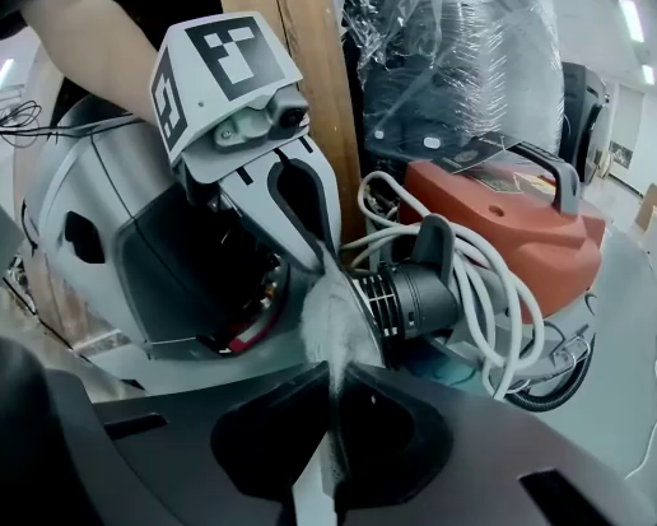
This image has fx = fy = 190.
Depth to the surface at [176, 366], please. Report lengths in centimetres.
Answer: Somewhere near 50.7 centimetres.
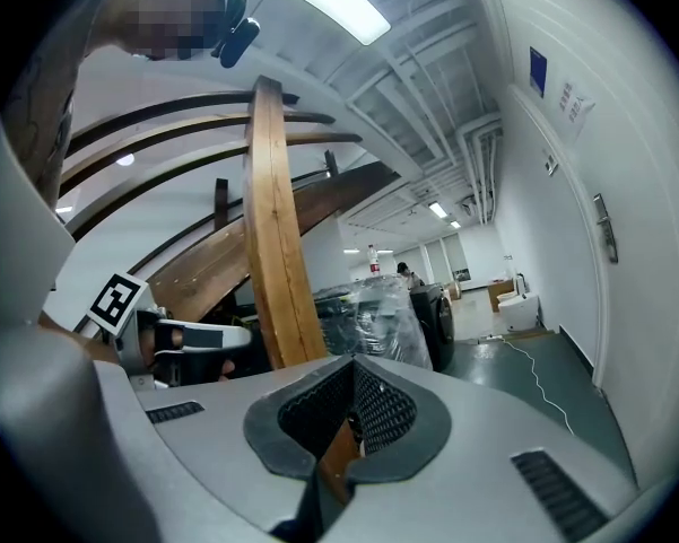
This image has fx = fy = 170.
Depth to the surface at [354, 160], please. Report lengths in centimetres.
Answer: Somewhere near 297.9 centimetres.
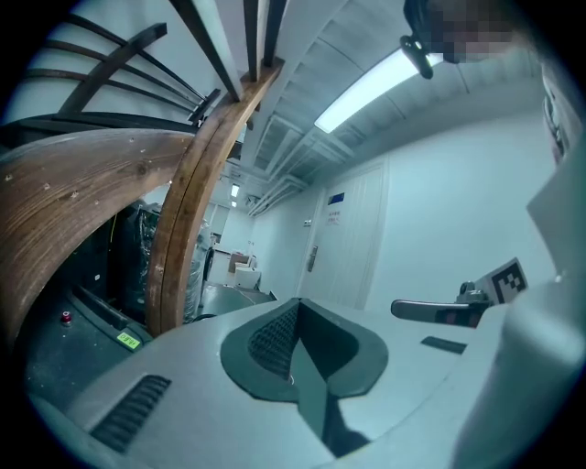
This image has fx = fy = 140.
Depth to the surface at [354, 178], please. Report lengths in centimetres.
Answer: Somewhere near 149.9 centimetres.
